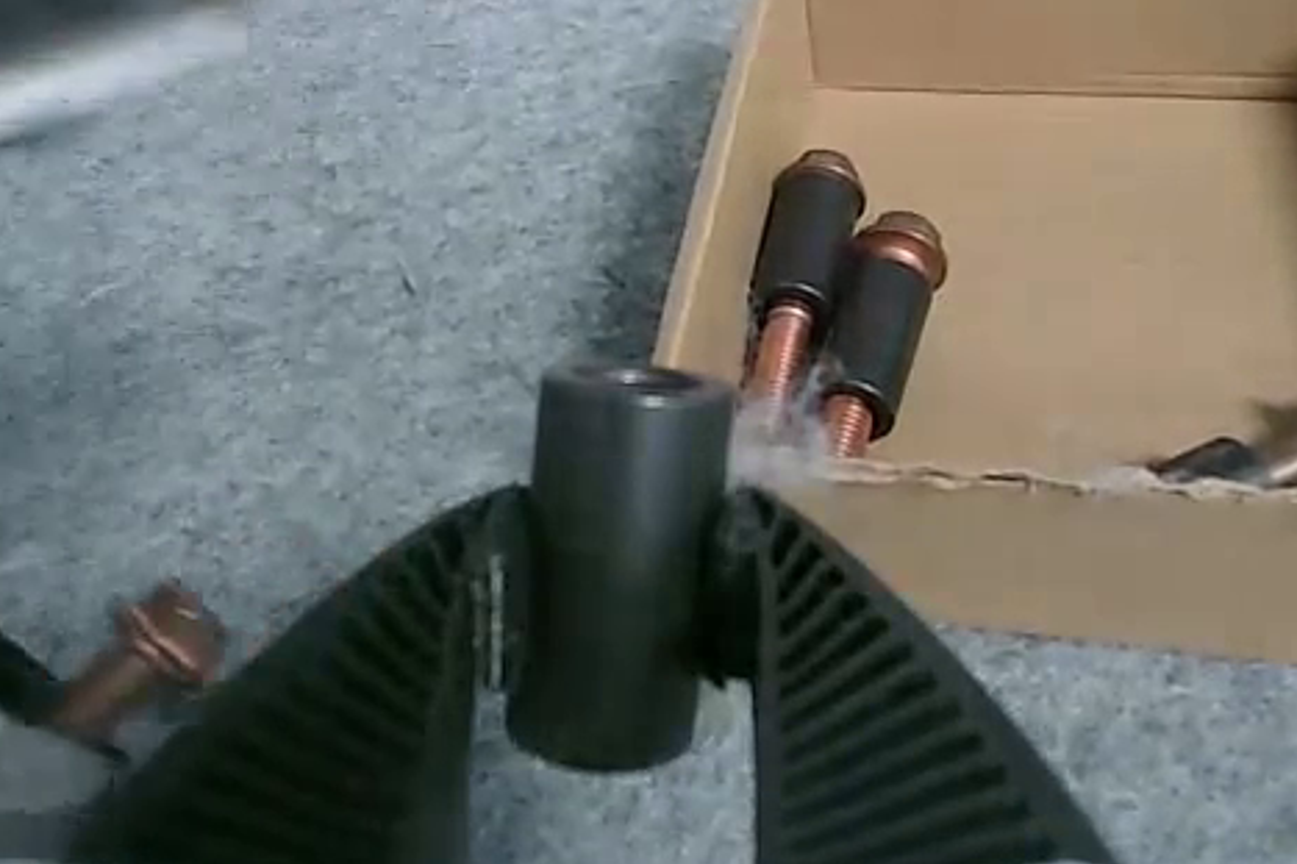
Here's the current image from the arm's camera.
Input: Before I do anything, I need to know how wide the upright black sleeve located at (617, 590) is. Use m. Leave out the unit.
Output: 0.017
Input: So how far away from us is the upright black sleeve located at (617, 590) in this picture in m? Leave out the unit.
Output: 0.117
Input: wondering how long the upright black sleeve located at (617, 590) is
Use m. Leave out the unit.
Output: 0.038
